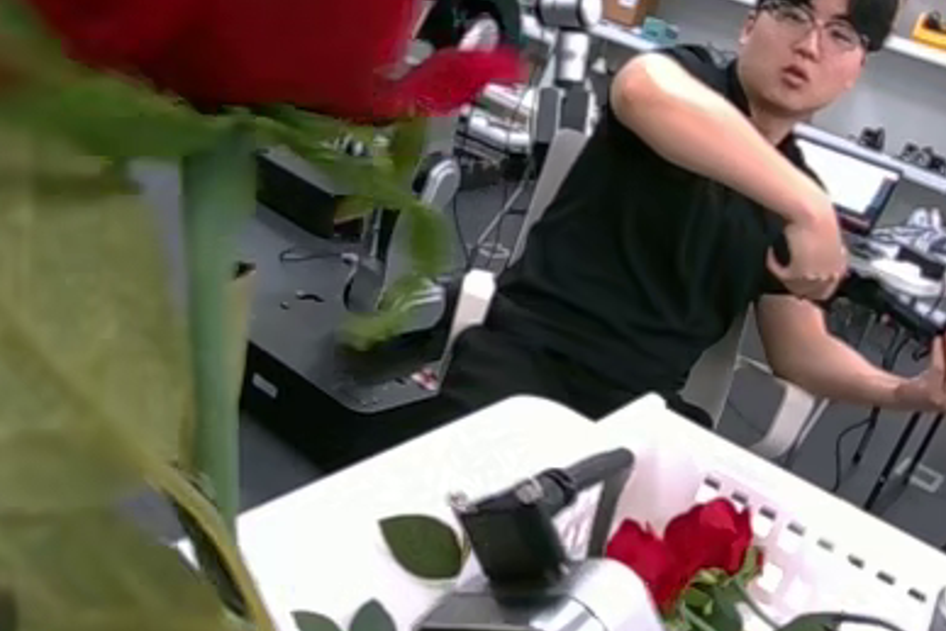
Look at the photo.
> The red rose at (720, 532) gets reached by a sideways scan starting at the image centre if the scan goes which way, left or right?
right
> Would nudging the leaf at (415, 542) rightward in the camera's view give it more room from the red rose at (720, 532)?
no
